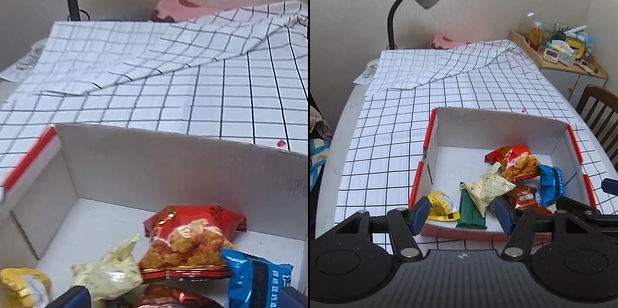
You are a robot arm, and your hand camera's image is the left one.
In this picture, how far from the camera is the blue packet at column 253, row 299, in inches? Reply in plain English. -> The blue packet at column 253, row 299 sits 9.8 in from the camera.
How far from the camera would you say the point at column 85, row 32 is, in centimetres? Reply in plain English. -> Looking through the camera, the point at column 85, row 32 is about 82.9 cm away.
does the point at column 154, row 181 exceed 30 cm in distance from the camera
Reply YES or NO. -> YES
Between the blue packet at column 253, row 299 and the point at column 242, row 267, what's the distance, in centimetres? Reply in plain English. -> Going straight from the blue packet at column 253, row 299 to the point at column 242, row 267 covers 2.8 cm.
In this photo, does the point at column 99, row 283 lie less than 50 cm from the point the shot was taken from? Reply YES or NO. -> YES
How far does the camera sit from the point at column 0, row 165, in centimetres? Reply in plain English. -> The z-distance from the camera to the point at column 0, row 165 is 52.8 cm.
